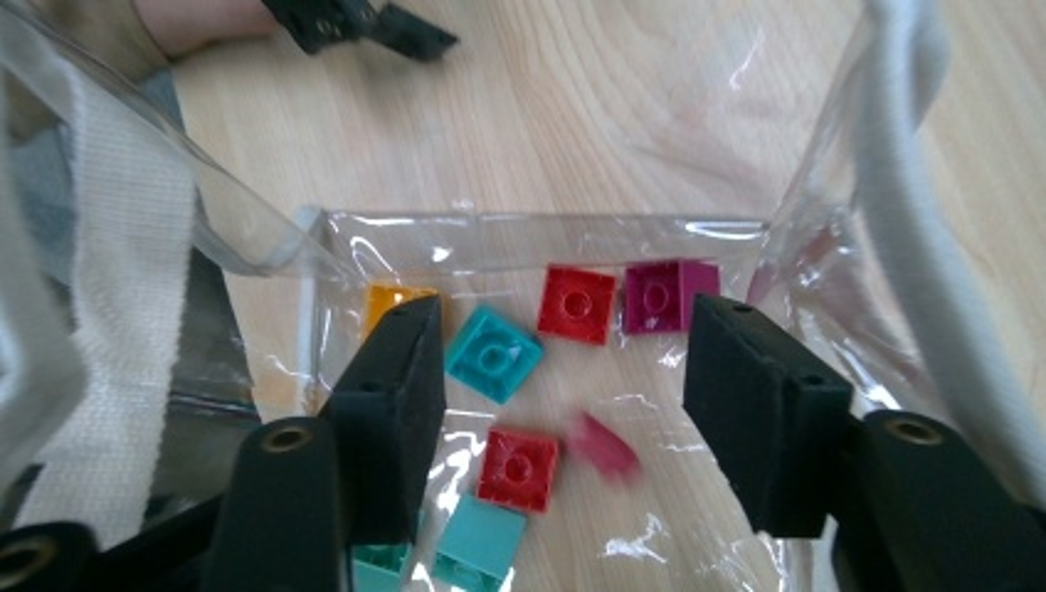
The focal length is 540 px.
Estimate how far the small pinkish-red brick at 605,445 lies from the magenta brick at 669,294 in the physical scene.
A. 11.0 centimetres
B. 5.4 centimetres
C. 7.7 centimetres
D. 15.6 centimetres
C.
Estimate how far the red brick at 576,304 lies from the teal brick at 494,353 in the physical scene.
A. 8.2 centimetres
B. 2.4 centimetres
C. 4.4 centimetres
C.
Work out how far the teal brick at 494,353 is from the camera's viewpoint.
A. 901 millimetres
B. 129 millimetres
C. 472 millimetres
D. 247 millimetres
D.
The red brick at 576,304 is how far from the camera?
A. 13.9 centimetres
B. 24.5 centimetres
B.
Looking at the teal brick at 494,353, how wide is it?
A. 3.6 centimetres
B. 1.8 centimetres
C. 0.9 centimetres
A.
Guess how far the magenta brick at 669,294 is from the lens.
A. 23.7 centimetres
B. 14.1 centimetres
A.
